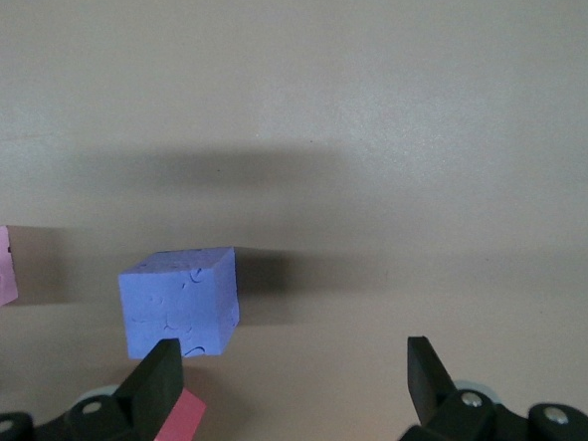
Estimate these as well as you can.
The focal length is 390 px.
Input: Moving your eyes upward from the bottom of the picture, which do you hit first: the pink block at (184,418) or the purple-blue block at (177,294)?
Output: the pink block
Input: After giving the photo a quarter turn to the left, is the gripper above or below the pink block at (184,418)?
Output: above
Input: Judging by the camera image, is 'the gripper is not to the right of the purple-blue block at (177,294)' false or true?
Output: false
